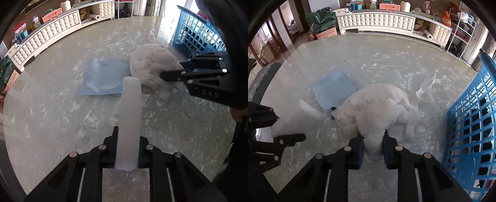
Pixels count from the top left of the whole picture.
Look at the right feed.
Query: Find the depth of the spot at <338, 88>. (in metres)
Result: 0.168 metres.
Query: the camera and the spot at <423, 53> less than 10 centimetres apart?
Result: No.
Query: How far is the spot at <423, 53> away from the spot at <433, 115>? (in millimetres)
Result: 190 millimetres.
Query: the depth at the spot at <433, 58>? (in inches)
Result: 8.2 inches.
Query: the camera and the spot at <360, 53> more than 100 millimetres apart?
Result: Yes.
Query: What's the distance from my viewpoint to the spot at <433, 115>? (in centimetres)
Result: 14.1 centimetres.
